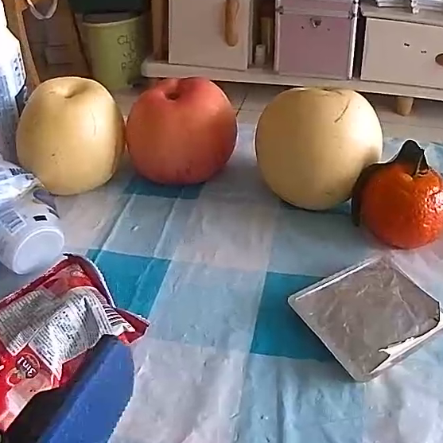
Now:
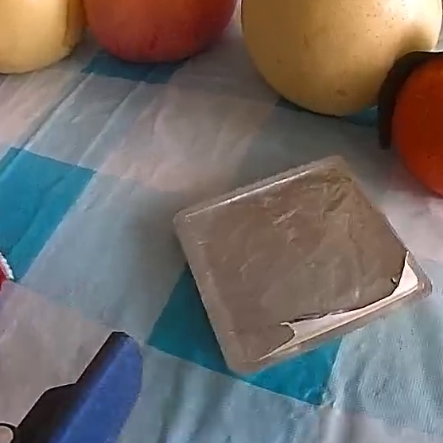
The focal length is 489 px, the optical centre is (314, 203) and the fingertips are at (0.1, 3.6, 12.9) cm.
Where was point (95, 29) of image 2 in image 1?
[137, 161]
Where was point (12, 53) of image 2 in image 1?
[73, 179]
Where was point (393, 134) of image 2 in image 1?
[361, 216]
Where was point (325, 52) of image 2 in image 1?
[320, 171]
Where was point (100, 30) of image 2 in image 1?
[143, 161]
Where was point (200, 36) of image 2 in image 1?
[217, 164]
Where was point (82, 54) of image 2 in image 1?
[120, 179]
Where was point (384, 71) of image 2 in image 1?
[354, 178]
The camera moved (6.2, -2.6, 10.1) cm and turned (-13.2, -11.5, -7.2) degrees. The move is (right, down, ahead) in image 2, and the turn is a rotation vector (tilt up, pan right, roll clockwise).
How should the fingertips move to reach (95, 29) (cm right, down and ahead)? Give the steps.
Same point in image 1: (137, 161)
Lens distortion: too large to triangulate
Depth ~ 21.2 cm
Right of the camera ~ -10.8 cm
Down from the camera ~ -8.5 cm
Offset = (right, down, depth) - fingertips = (-10.8, -8.5, 21.2) - (0.1, 3.6, 12.9) = (-10.9, -12.1, 8.3) cm
Would the fingertips close on that exact spot? no
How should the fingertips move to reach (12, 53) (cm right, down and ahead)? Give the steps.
Same point in image 1: (73, 179)
Lens distortion: too large to triangulate
Depth ~ 20.3 cm
Right of the camera ~ -15.2 cm
Down from the camera ~ -7.5 cm
Offset = (right, down, depth) - fingertips = (-15.2, -7.5, 20.3) - (0.1, 3.6, 12.9) = (-15.3, -11.1, 7.4) cm
Would the fingertips close on that exact spot? no
